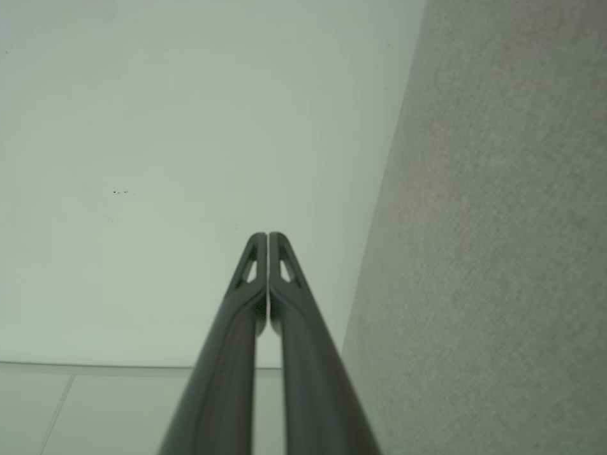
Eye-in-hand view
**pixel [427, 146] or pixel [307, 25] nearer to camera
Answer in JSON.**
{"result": "pixel [427, 146]"}

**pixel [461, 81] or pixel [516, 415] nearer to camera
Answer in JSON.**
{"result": "pixel [516, 415]"}

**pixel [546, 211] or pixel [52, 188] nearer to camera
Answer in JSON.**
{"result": "pixel [546, 211]"}

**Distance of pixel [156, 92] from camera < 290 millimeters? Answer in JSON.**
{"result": false}

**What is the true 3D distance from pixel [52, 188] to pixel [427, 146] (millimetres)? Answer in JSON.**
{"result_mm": 685}

